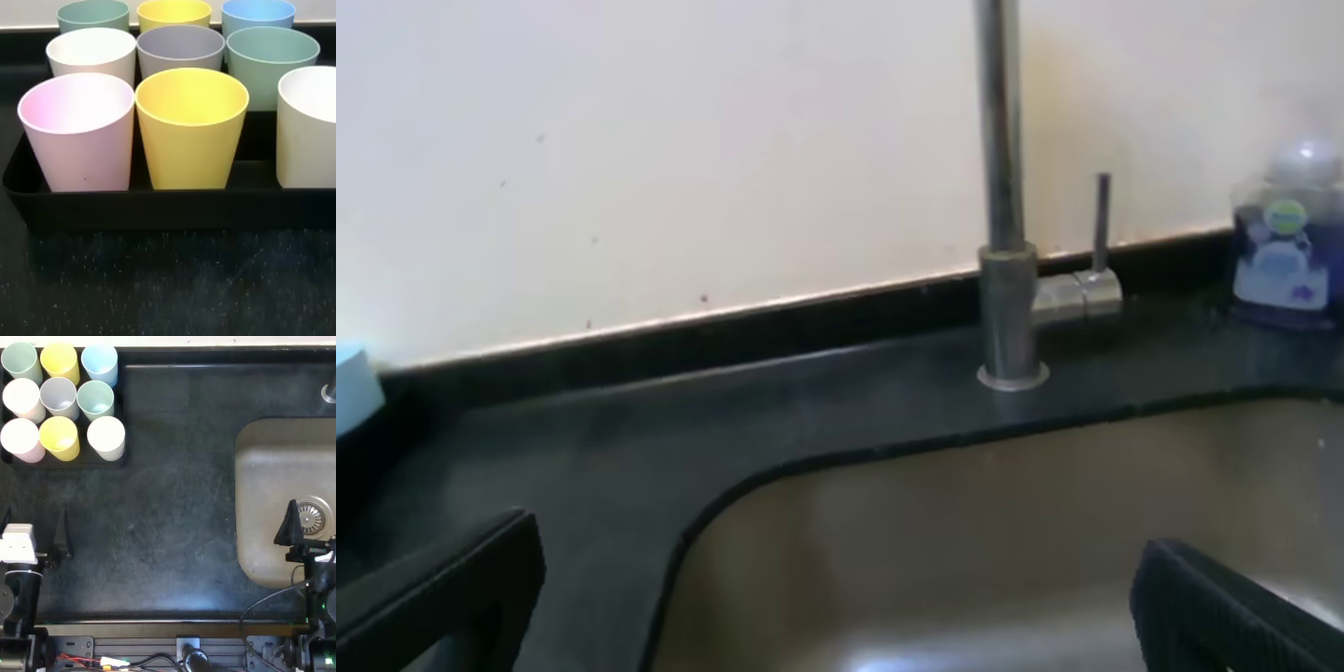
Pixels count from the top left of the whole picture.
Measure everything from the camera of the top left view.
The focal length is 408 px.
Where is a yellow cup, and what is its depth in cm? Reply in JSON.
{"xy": [193, 126], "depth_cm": 24.4}
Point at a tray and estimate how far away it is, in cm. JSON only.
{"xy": [200, 203], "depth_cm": 27.5}
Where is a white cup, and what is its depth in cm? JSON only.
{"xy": [334, 126], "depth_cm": 24.4}
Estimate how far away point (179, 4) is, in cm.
42.7
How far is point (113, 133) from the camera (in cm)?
25.5
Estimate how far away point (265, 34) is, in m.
0.363
